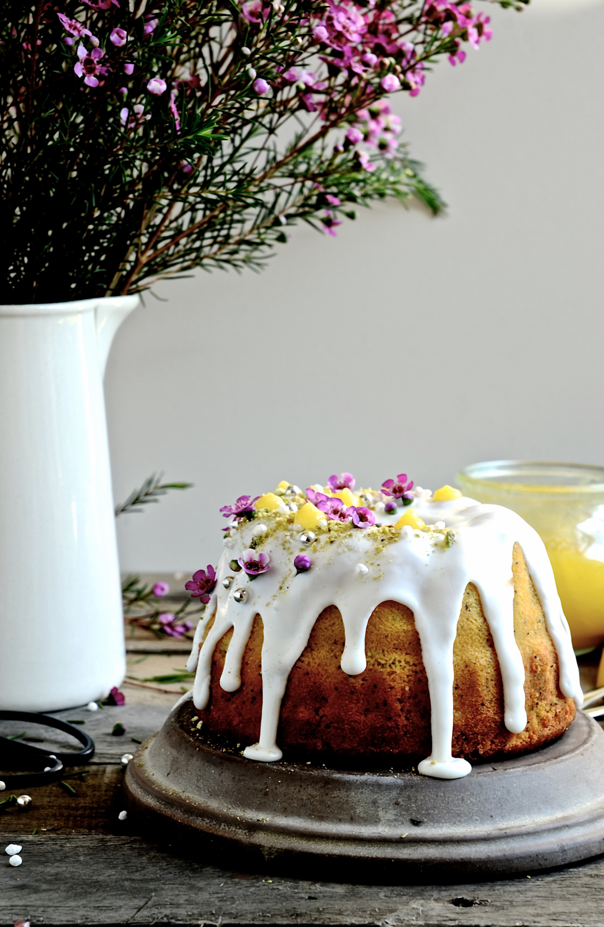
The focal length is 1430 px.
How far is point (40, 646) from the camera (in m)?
0.814
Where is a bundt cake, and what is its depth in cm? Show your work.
Location: (382, 630)
Edges: (204, 613), (572, 649)
Size in the image = sqrt((572 - 204)^2 + (649 - 613)^2) = 370 px
Real size ≈ 17.2 cm
Depth = focal length * real size / size in the image = 1430 * 17.2 / 370 = 66.5 cm
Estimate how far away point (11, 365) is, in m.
0.801
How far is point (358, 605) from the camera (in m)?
0.660
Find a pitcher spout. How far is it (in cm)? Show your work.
Location: (111, 322)
Edges: (101, 376), (120, 296)
Size in the image = sqrt((120 - 101)^2 + (376 - 296)^2) = 82 px
Real size ≈ 4.9 cm
Depth = focal length * real size / size in the image = 1430 * 4.9 / 82 = 85.5 cm
